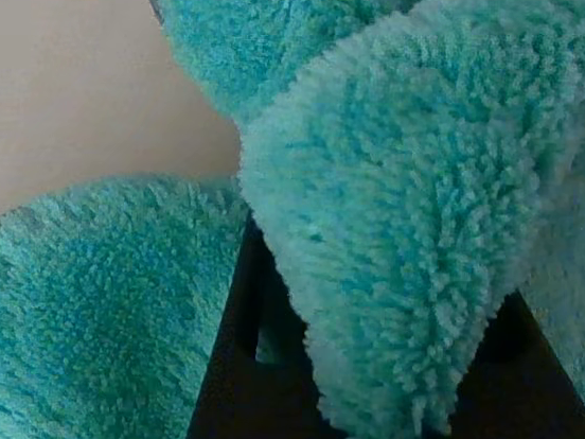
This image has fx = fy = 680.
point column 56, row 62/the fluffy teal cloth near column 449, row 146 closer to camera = fluffy teal cloth near column 449, row 146
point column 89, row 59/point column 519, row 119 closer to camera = point column 519, row 119
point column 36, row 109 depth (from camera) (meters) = 0.149
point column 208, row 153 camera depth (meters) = 0.151
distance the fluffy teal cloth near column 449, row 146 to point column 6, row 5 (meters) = 0.124
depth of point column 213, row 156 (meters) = 0.151
